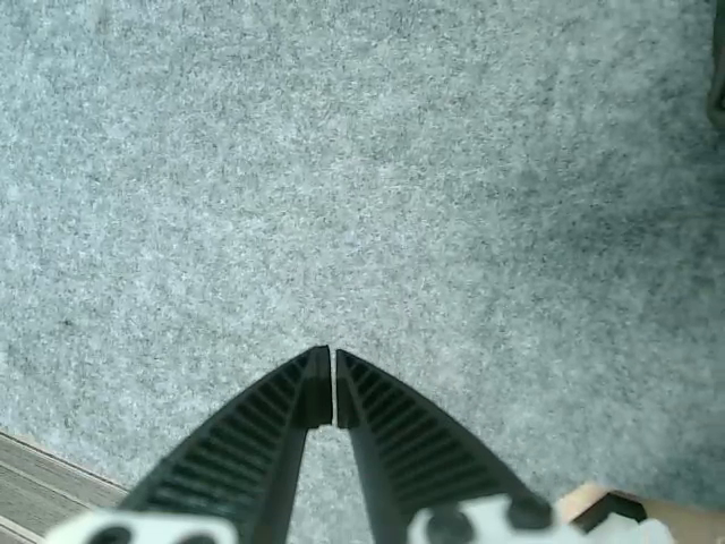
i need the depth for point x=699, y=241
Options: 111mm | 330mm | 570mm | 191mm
191mm
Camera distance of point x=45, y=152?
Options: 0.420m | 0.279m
0.279m
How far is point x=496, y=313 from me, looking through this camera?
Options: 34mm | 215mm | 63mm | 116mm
215mm
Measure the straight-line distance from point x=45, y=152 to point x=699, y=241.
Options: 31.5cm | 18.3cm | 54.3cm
31.5cm
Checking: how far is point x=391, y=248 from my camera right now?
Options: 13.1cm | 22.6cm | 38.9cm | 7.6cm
22.6cm
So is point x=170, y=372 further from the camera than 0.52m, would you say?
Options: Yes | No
No
